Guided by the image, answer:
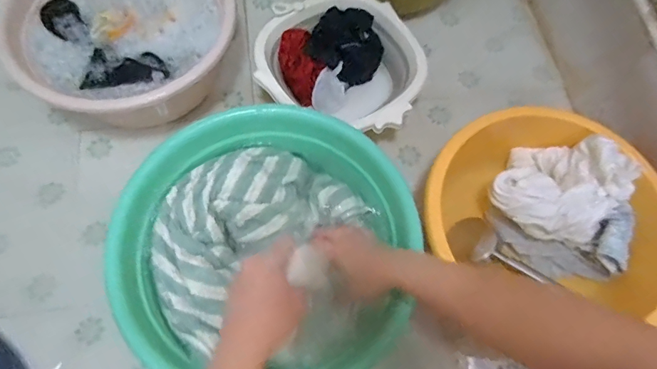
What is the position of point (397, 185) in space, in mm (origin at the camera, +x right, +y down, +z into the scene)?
(92, 2, 575)

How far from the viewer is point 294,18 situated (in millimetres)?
753

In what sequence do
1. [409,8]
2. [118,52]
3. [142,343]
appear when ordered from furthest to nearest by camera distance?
[409,8] > [118,52] > [142,343]

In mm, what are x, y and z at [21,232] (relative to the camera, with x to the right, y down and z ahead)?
(-474, 74, 663)

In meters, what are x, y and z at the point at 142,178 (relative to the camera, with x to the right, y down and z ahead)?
(-0.245, -0.008, 0.565)

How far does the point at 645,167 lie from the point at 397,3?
0.478 meters

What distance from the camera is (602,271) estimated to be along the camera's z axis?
63.5cm

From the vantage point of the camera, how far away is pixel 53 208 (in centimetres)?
68.2

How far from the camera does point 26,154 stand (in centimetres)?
70.1

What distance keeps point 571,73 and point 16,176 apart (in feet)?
3.210

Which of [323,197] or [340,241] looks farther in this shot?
[323,197]

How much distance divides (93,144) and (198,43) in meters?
0.251

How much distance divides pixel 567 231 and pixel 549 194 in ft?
0.183

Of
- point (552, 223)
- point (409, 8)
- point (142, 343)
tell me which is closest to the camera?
point (142, 343)

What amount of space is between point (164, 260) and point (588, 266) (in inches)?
24.00

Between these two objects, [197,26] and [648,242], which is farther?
[197,26]

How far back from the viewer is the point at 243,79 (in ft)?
2.588

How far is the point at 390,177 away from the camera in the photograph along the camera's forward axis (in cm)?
57.6

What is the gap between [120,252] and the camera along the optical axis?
52.5cm

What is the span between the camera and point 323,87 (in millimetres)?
741

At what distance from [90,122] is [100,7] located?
0.195 meters

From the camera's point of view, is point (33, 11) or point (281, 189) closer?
point (281, 189)

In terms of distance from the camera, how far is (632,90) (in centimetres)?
67.3
